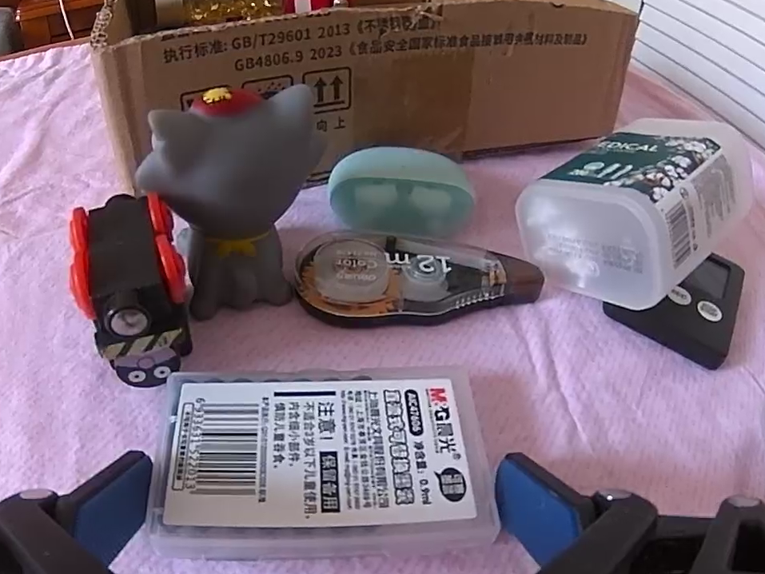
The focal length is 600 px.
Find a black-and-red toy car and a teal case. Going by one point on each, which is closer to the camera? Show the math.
Black-and-red toy car: at (126, 264), depth ≈ 15.0 cm
Teal case: at (380, 188), depth ≈ 22.0 cm
Comparison: 15.0 < 22.0
Closer: black-and-red toy car
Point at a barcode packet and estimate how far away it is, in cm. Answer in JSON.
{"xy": [326, 462], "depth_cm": 14.6}
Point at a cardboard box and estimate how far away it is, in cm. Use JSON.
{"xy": [460, 47], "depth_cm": 22.4}
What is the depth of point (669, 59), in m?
0.555
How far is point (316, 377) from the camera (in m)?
0.165
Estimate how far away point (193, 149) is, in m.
0.161
